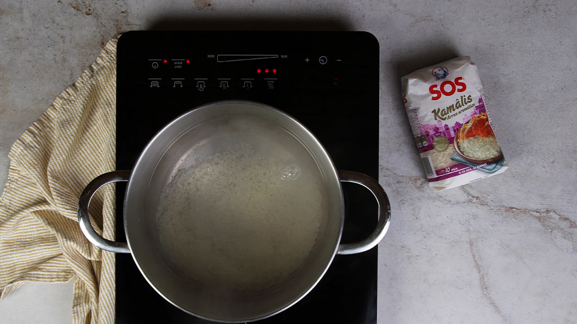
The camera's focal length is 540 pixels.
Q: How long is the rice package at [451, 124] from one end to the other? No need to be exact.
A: 15 cm.
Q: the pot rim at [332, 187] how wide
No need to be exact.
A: 23 cm.
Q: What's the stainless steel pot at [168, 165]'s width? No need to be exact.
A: 34 cm.
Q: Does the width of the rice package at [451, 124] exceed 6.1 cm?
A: Yes.
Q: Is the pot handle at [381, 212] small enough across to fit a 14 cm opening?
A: Yes.
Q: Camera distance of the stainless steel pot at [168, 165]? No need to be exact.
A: 63 cm.
